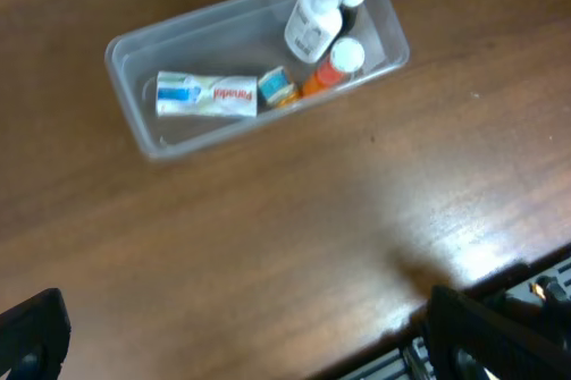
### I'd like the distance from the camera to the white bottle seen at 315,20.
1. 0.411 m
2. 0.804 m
1

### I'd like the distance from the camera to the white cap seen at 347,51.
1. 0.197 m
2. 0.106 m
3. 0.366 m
3

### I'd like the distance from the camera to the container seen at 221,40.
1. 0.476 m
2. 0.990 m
1

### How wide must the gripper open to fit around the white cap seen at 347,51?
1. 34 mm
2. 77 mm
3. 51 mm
1

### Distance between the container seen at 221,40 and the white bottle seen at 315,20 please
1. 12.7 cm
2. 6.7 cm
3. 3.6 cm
1

